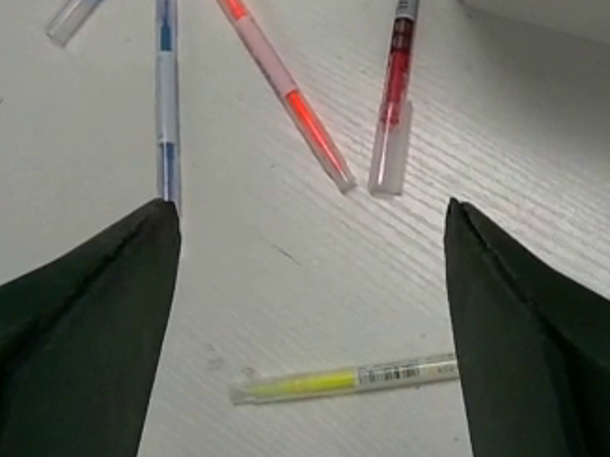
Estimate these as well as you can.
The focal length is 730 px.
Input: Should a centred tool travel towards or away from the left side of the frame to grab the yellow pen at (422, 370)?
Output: away from
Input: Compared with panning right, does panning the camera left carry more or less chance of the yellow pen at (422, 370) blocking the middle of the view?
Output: less
